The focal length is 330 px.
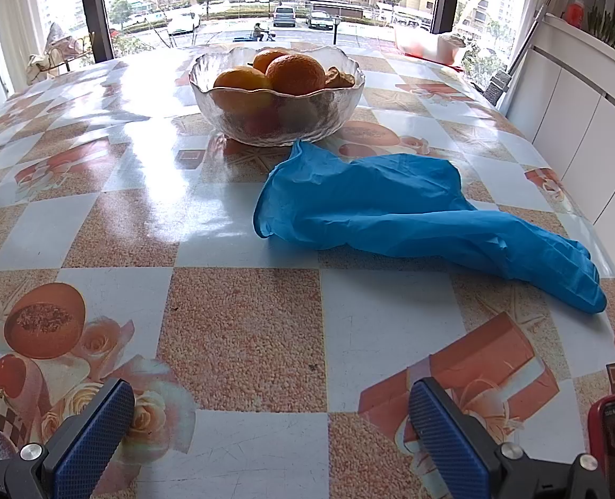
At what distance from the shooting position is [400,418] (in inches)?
4.10

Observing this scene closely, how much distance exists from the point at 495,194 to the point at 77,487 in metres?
0.271

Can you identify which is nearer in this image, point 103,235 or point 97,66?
point 103,235

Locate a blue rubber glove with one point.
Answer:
[411,214]

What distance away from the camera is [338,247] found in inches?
6.16

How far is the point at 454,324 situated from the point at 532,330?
5.0cm

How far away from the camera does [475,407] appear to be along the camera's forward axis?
107 millimetres

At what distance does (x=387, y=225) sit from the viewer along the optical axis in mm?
140

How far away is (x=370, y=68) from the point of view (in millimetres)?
366

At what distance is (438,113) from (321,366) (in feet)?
0.934

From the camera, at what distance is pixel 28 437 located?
7.6 cm

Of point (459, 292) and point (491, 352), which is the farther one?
point (459, 292)

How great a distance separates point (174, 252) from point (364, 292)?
90mm

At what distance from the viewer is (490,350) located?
125 millimetres

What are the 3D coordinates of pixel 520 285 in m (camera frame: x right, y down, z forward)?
(0.120, 0.015, 0.154)

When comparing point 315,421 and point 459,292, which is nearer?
point 315,421

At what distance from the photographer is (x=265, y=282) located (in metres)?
0.139

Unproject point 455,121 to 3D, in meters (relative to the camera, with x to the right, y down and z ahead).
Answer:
(0.149, -0.131, 0.285)
